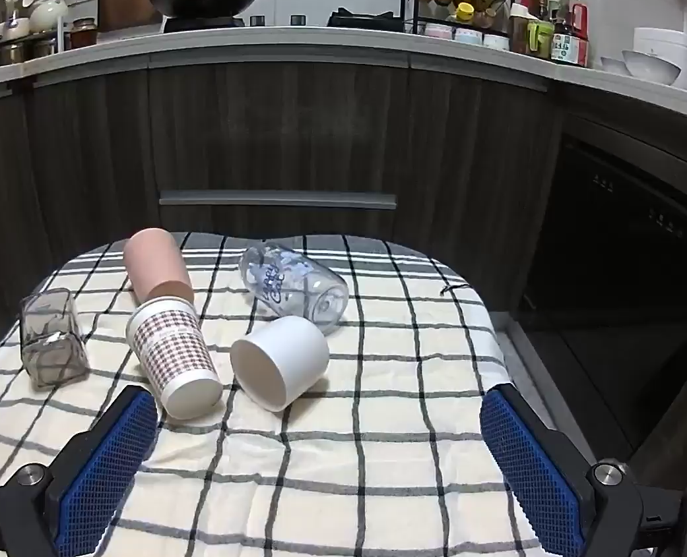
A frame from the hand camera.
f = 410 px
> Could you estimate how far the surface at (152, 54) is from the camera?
About 744 millimeters.
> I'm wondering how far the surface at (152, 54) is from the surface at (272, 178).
About 423 millimeters.
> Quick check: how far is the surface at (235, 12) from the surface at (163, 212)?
About 620 millimeters.
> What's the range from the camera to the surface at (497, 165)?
About 945 millimeters.
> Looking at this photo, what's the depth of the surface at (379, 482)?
About 276 millimeters.
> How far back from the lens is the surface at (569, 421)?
About 836 millimeters.
